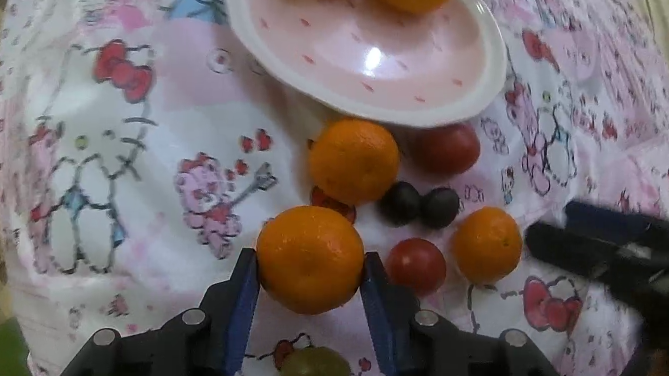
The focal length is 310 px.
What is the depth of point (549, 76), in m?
0.190
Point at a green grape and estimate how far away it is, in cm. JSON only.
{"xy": [315, 370], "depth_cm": 11.9}
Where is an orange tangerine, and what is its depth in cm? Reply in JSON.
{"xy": [310, 257], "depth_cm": 10.5}
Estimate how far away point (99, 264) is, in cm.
12.2
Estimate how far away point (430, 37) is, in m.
0.201
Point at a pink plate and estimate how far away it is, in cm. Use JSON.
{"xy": [408, 70], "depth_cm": 19.0}
